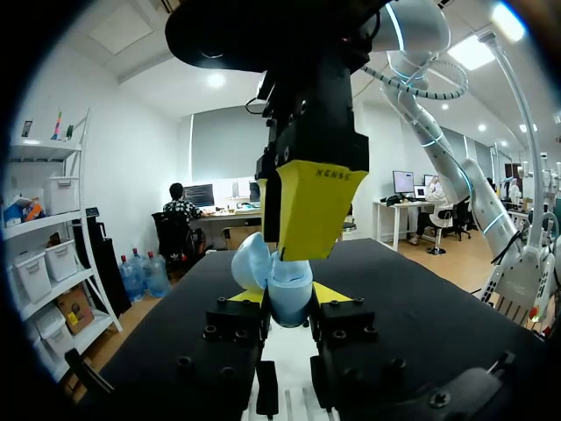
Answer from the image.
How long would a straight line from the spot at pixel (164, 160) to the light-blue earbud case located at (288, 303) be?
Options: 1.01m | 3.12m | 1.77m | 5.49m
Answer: 3.12m
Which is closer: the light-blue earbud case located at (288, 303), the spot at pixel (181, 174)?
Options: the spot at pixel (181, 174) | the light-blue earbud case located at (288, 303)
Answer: the light-blue earbud case located at (288, 303)
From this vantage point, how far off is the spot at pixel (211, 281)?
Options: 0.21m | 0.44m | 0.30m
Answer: 0.44m
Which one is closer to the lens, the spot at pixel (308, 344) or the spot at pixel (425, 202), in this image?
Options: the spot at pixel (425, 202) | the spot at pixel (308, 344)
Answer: the spot at pixel (308, 344)
